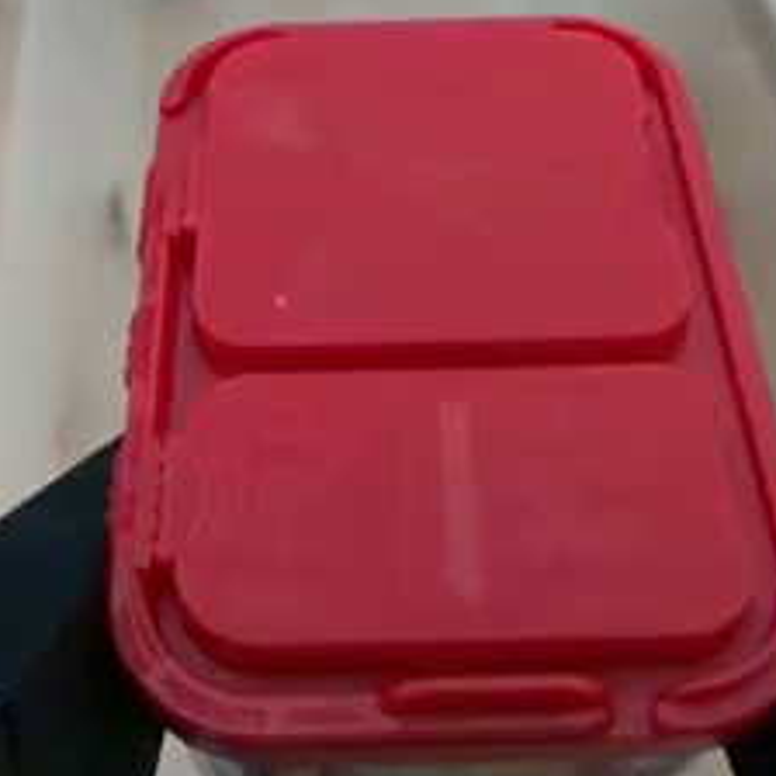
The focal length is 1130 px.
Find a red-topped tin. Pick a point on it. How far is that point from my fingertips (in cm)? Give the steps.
Where the fingertips would meet: pixel (438, 474), depth ≈ 10.9 cm
Red-topped tin: pixel (469, 556), depth ≈ 7.3 cm
Forward = object depth - fingertip depth = 7.3 - 10.9 = -3.6 cm
Right of the fingertips ≈ -0.1 cm
Down from the fingertips ≈ -0.1 cm
Total distance = √(forward² + right² + down²) = √((-3.6)² + (-0.1)² + (-0.1)²) = 3.6 cm
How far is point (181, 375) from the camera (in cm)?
8.5
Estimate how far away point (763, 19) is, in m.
0.194
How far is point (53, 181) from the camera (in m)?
0.384
